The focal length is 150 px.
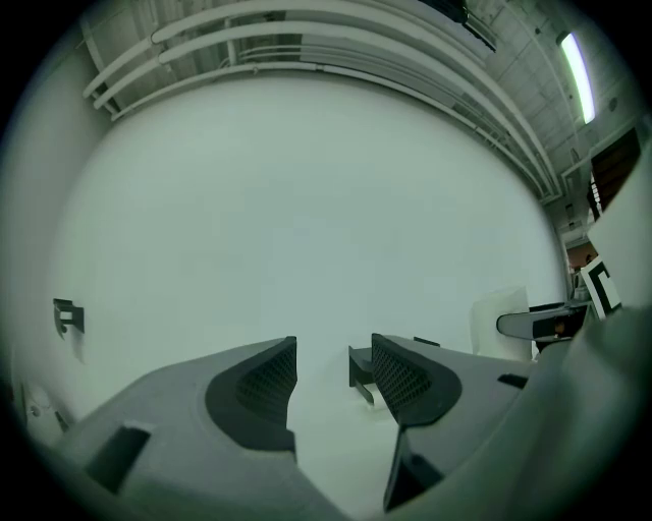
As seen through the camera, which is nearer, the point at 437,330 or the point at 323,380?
the point at 323,380

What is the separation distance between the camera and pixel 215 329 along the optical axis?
0.27 m

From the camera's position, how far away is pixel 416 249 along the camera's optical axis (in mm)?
387

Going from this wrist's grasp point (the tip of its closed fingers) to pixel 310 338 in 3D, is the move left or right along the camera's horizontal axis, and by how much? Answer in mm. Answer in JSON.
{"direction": "left", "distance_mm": 48}

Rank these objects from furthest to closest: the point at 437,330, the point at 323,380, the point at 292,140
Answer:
the point at 292,140, the point at 437,330, the point at 323,380

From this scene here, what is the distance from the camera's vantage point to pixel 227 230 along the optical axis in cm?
32.0

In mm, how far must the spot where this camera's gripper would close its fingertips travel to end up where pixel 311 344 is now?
225

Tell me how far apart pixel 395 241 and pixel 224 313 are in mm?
437

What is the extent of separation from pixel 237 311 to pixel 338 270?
0.23 meters

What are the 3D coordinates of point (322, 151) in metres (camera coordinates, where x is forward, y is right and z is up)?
(0.428, -0.023, 0.348)

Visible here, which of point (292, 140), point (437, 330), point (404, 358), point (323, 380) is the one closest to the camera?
point (404, 358)

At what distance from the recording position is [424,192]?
45.4 cm

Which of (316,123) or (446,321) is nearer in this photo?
(446,321)

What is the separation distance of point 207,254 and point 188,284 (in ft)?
0.27

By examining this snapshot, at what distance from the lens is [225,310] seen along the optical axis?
0.914ft

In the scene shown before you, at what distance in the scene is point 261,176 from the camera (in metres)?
0.37

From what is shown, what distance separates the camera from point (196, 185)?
0.33m

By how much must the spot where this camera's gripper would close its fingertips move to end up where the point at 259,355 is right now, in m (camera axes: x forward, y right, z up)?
(-0.034, -0.049, -0.002)

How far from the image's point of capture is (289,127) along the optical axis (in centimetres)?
44.2

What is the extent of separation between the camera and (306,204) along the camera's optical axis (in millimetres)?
368

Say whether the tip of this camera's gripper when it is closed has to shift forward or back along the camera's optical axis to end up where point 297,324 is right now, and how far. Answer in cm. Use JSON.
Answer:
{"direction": "forward", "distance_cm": 18.9}

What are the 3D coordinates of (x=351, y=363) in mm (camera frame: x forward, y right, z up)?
(296, 48, -226)

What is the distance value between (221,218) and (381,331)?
1.527ft

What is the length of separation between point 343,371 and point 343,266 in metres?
0.23

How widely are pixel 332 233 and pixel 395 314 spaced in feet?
0.81

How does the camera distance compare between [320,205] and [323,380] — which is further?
[320,205]

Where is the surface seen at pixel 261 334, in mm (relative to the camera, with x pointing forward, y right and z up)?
(281, -139, -152)
